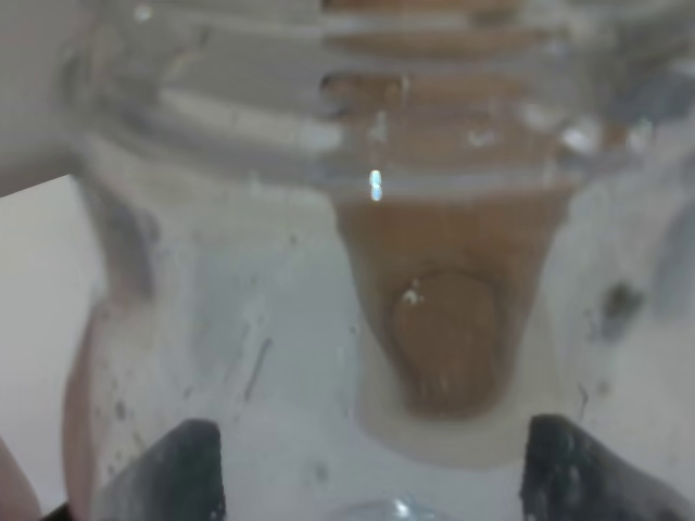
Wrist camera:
Q: How far from the camera would you say the point at (46, 65) is? Reply in plain English.
A: It's about 11.1 inches away.
Q: Is the point at (87, 23) less than 6 inches from the camera?
A: nope
Q: Could you tell me how far apart the point at (46, 65) and the point at (87, 23) really are? Reply in plain English.
A: Straight line: 1.0 inches.
